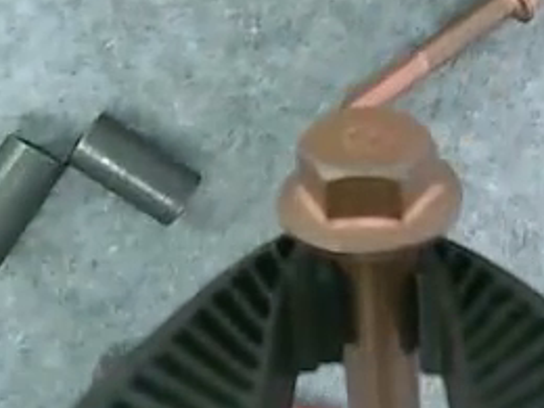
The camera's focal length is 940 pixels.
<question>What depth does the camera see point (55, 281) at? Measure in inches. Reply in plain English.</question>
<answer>Maybe 11.4 inches.</answer>
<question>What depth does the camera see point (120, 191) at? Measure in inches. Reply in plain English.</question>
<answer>Maybe 11.0 inches.</answer>
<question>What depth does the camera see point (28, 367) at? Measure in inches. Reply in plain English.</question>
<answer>Maybe 11.5 inches.</answer>
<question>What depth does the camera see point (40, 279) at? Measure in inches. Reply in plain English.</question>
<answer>Maybe 11.4 inches.</answer>
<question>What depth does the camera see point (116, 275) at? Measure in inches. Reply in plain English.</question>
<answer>Maybe 11.5 inches.</answer>
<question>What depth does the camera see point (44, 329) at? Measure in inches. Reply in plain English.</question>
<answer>Maybe 11.5 inches.</answer>
